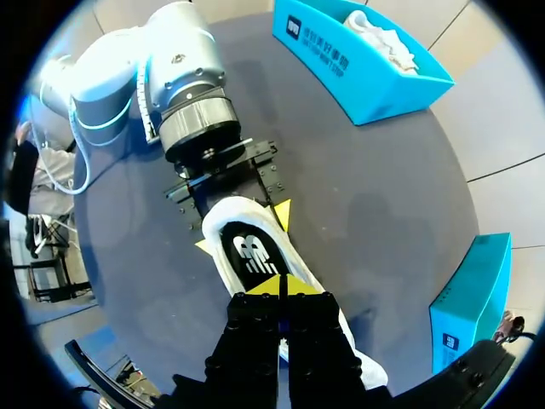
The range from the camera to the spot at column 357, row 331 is 23.4 centimeters.
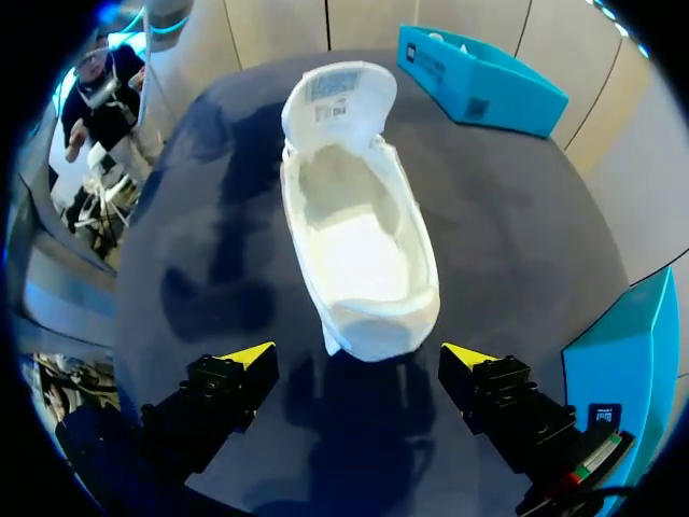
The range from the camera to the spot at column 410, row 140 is 30.4 centimeters.
